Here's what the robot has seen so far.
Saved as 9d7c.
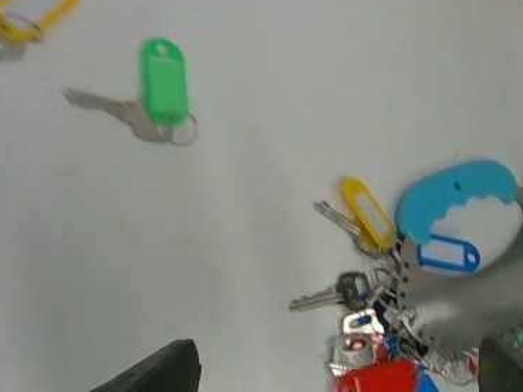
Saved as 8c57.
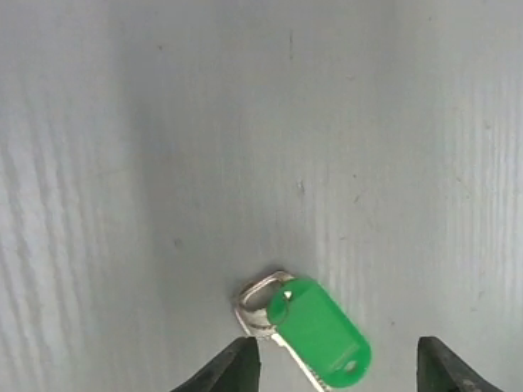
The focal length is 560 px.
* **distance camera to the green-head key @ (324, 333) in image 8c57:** 0.195 m
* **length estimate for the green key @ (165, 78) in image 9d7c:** 0.048 m
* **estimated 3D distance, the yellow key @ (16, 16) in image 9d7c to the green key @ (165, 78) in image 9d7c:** 0.070 m
